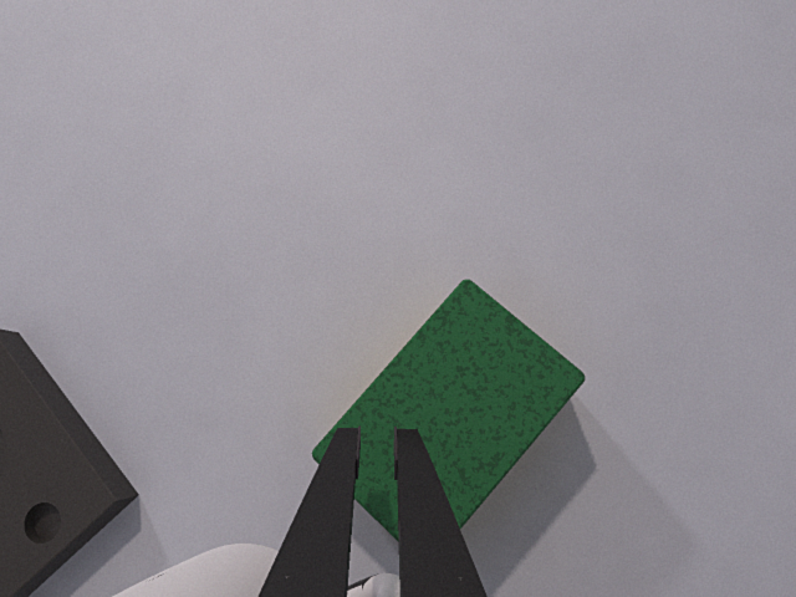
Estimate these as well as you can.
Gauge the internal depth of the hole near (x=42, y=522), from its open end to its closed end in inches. 0.2 in
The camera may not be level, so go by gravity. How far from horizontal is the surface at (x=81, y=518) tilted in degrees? 0 deg
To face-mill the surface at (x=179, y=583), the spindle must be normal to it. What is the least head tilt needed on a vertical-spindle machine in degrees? 90 deg
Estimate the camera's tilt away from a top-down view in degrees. 13 deg
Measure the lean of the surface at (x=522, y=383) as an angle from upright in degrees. 90 deg
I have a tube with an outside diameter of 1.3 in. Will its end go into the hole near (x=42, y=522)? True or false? False
